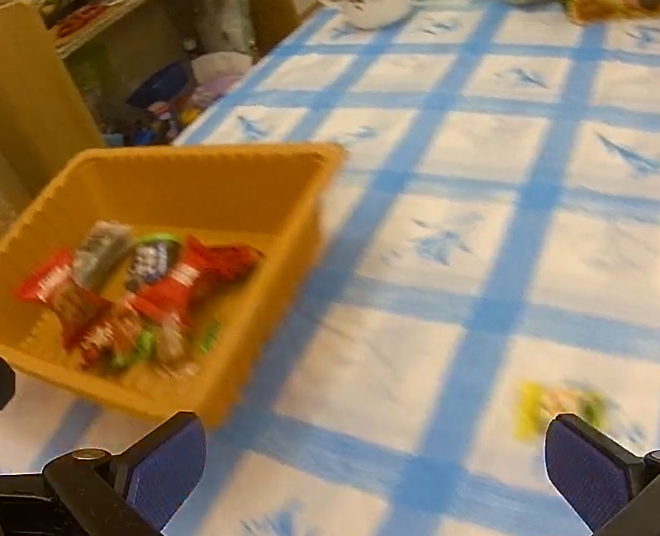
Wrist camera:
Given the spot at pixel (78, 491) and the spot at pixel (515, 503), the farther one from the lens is the spot at pixel (515, 503).
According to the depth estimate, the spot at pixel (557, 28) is 57.9 centimeters from the camera.
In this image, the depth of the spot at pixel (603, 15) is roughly 56.7 centimeters.
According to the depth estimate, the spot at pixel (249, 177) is 43.3 centimeters from the camera.
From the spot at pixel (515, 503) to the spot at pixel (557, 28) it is 50.1 centimeters.
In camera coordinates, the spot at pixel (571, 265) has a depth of 35.8 centimeters.
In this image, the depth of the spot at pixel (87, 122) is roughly 94.5 centimeters.
